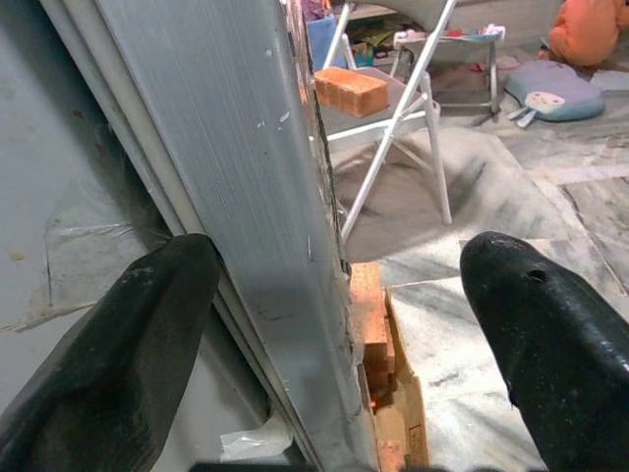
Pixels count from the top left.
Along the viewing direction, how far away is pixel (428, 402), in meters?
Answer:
about 0.849 meters
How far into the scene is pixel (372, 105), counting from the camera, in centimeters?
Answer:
about 94.0 centimeters
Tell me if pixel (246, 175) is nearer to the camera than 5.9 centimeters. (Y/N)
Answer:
N
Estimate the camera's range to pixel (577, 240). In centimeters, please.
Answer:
about 107.3 centimeters
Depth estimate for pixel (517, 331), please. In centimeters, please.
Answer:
about 7.6 centimeters
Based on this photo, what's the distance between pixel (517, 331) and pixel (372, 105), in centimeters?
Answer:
about 92.8 centimeters
